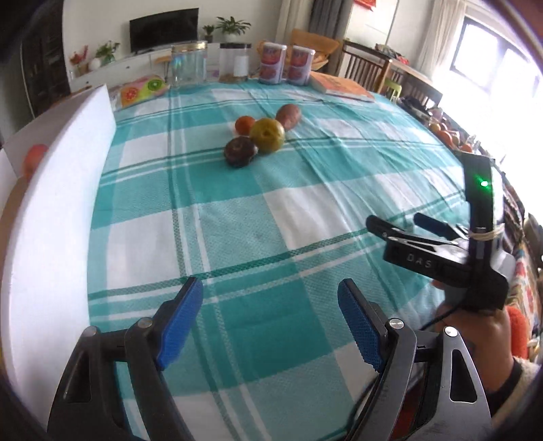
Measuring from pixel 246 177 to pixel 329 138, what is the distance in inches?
7.03

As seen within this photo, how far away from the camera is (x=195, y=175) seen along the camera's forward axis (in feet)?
0.774

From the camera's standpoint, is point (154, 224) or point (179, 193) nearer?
point (154, 224)

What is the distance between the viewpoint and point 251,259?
185mm

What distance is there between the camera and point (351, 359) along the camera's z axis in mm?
140

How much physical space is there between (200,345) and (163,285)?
59mm

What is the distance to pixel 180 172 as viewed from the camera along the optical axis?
236 millimetres

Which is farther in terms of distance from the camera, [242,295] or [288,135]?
[288,135]

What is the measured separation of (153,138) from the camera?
0.275 metres

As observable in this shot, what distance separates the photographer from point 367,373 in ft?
0.431

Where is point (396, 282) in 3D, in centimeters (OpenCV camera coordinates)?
(13.5, 6.1, 18.6)

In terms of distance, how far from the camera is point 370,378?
0.129m

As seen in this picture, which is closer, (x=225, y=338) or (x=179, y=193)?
(x=225, y=338)

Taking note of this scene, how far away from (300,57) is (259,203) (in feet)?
1.602

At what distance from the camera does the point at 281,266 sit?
0.604 ft

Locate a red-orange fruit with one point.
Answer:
(34, 157)

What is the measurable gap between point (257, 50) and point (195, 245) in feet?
1.751

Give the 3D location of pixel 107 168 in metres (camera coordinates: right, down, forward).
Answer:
(-0.232, -0.081, 0.228)
